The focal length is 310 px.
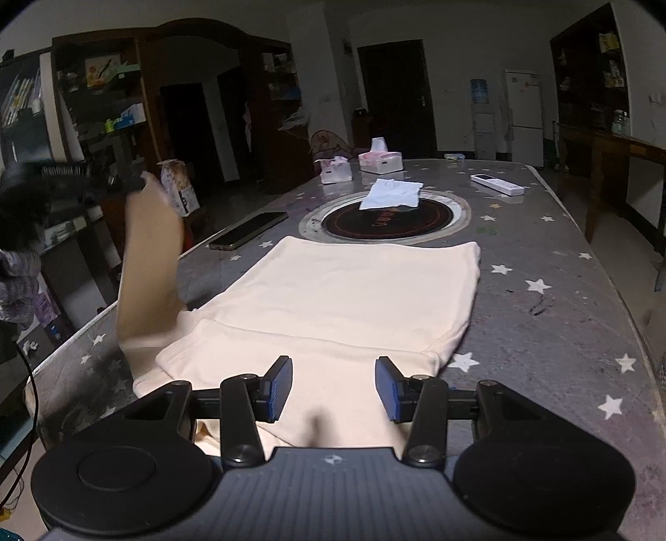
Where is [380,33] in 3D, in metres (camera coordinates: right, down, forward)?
(0.740, -3.917, 3.535)

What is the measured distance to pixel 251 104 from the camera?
331.8 centimetres

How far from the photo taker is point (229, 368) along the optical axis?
0.815 ft

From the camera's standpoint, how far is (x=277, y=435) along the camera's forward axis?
18.9 centimetres

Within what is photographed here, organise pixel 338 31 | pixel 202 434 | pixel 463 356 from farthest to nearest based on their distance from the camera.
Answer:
pixel 338 31 > pixel 463 356 > pixel 202 434

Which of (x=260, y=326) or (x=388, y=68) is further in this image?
(x=388, y=68)

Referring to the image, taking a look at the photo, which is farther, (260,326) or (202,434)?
(260,326)

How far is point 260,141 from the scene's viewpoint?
3.568 m

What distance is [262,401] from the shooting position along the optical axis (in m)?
0.094

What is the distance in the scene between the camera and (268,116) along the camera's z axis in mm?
3376

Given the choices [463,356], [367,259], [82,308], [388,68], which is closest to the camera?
[463,356]

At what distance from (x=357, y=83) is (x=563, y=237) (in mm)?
4837

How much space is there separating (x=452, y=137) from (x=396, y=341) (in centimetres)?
483.7

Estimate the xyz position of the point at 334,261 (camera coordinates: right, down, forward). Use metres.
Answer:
(0.002, -0.034, 0.392)

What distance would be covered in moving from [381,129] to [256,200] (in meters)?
2.326

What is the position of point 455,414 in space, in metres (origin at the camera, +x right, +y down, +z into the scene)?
(0.038, 0.039, 0.084)

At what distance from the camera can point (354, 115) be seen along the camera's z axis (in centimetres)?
404.6

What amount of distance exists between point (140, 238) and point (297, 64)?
452.3 cm

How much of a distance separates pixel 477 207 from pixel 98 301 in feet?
6.922

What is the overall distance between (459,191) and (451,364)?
511 millimetres

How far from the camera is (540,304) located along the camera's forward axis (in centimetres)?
25.8

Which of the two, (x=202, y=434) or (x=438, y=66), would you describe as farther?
(x=438, y=66)

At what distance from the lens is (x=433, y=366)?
0.675ft
